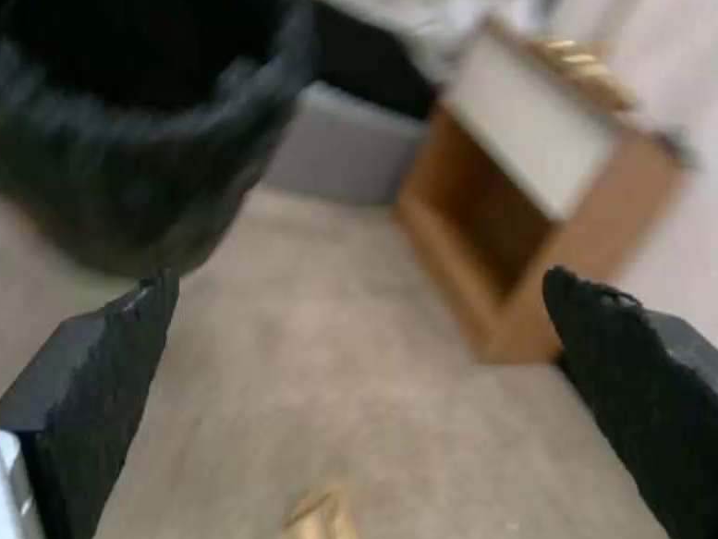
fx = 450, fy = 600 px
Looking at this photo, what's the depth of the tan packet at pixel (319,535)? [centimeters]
The tan packet at pixel (319,535) sits about 47.3 centimeters away.
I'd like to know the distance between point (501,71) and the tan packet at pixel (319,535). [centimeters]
Estimated: 82.2 centimeters.
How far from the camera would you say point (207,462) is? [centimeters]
Approximately 48.9 centimeters.
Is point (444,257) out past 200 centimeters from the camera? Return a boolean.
False
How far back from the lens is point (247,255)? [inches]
29.1 inches.
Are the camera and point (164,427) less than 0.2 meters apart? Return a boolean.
False
